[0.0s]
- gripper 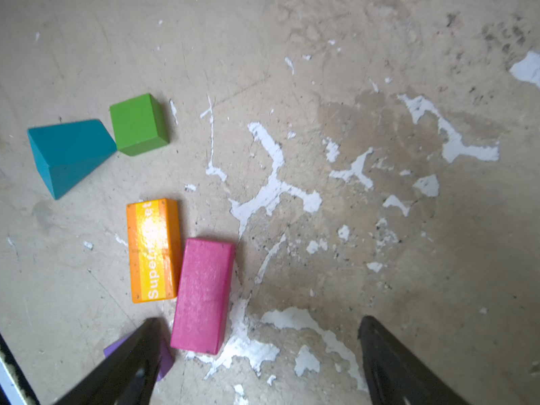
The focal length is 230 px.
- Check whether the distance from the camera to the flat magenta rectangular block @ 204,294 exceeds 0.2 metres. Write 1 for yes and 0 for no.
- 0
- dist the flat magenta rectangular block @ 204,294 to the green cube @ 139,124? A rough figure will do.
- 0.11 metres.
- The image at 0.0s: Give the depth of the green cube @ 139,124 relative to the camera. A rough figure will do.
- 0.15 metres.
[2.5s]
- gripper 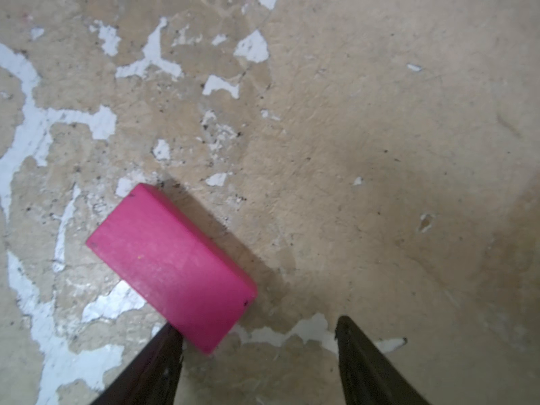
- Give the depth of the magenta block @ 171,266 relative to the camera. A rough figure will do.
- 0.08 metres.
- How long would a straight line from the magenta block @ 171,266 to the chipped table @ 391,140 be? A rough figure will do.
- 0.11 metres.
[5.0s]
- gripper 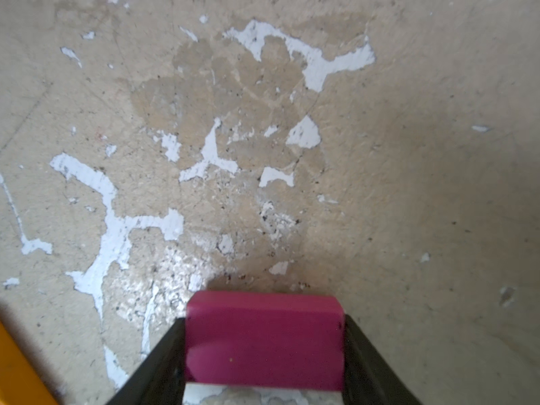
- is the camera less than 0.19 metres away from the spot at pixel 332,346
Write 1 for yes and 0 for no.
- 1
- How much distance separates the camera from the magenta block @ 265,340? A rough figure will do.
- 0.09 metres.
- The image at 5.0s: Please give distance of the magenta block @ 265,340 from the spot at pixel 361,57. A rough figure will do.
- 0.12 metres.
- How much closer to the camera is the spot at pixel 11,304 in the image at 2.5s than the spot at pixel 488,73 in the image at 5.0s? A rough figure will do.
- 0.02 metres.
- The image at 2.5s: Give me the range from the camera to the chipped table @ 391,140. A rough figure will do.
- 0.11 metres.
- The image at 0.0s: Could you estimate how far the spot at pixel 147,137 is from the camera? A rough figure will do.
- 0.15 metres.
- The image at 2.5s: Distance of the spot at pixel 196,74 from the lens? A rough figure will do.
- 0.10 metres.
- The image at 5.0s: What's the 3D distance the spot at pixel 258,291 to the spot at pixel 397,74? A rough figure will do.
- 0.11 metres.
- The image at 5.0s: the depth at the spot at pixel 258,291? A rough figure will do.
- 0.11 metres.
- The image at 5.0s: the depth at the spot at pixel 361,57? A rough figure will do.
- 0.11 metres.
